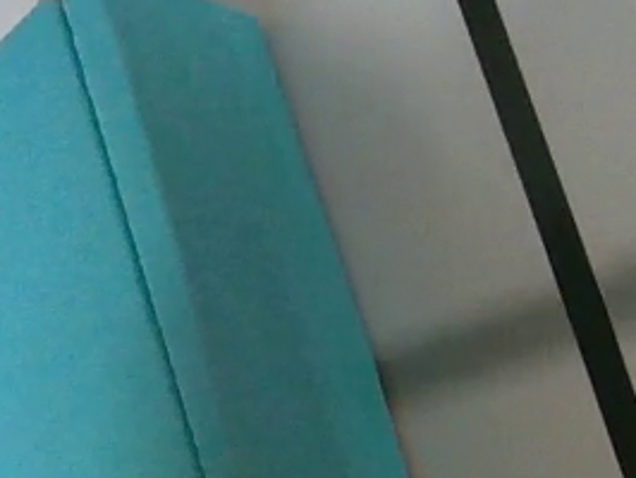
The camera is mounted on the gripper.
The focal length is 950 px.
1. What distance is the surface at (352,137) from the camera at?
4.4 inches
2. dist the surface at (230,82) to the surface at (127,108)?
0.7 inches
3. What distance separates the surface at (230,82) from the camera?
4.3 inches
